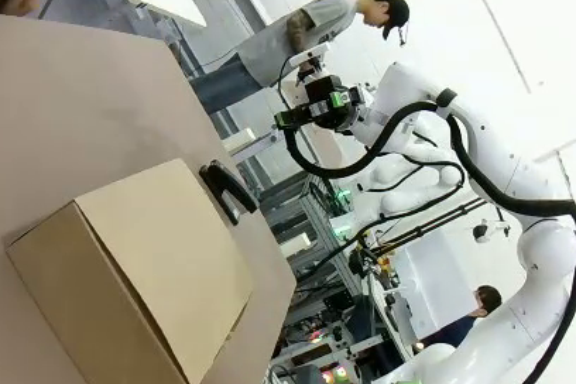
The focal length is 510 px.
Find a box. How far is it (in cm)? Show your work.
Pixel: (134, 273)
Edges: (88, 194), (201, 379)
Apparent size = √((201 − 88)² + (379 − 194)²) = 217 px
Physical size ≈ 17.6 cm
Distance from the camera = focal length × physical size / apparent size = 510 × 17.6 / 217 = 41.4 cm
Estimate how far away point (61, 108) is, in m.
0.551
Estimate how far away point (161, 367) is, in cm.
39.4
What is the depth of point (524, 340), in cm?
83.6
